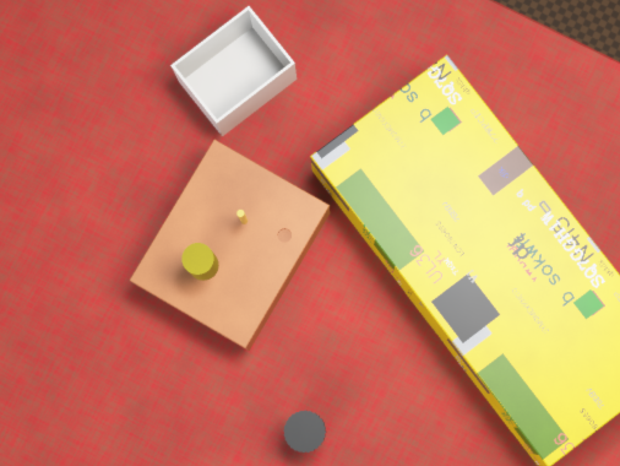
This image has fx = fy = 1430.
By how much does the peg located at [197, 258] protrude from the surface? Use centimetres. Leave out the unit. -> 3.9
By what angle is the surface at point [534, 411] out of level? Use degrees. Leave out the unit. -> 0
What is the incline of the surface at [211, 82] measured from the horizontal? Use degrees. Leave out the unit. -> 0
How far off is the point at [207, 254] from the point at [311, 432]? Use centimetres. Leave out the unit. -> 14.1
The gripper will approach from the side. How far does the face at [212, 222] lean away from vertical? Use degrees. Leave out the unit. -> 90
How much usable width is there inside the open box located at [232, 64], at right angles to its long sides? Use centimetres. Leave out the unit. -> 4.8
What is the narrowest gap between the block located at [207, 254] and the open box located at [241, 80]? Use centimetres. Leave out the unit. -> 1.0
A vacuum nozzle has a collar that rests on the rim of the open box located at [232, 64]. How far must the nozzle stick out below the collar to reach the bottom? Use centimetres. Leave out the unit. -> 4.4
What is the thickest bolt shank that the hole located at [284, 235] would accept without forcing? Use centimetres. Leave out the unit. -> 1.0
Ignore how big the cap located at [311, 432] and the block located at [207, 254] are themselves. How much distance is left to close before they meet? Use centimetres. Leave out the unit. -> 5.4
